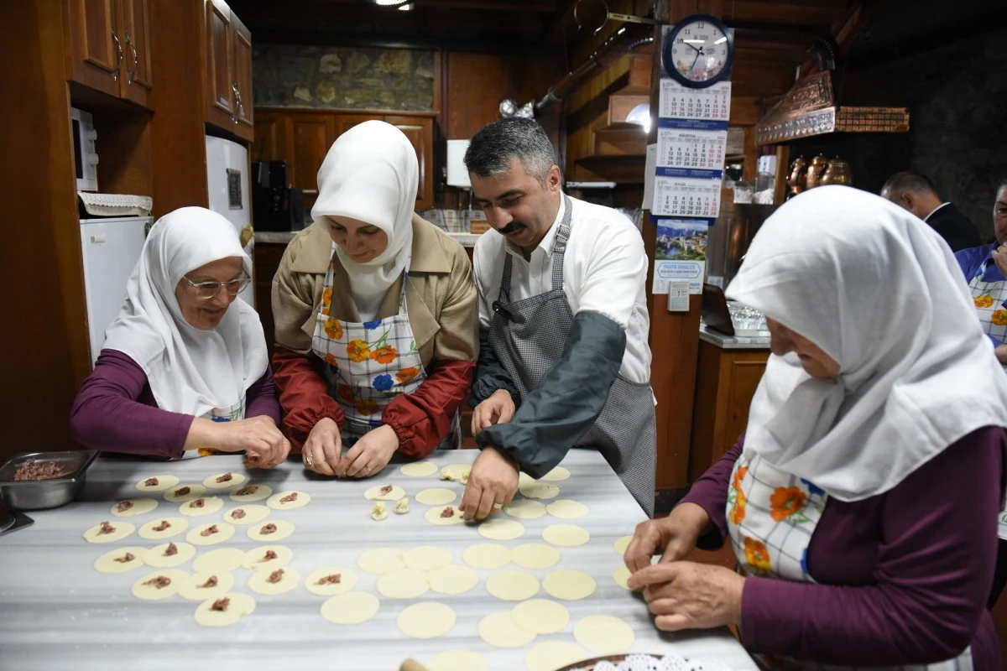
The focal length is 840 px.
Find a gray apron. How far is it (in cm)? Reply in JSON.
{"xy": [547, 345], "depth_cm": 188.1}
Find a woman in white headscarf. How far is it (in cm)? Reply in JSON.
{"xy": [373, 314], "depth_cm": 180.7}
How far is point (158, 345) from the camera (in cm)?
172.9
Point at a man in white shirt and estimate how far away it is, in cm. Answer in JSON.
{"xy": [555, 324], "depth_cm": 186.7}
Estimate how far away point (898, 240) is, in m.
1.08
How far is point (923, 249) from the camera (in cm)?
109.7
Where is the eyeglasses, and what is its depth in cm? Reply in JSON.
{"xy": [216, 286], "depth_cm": 178.6}
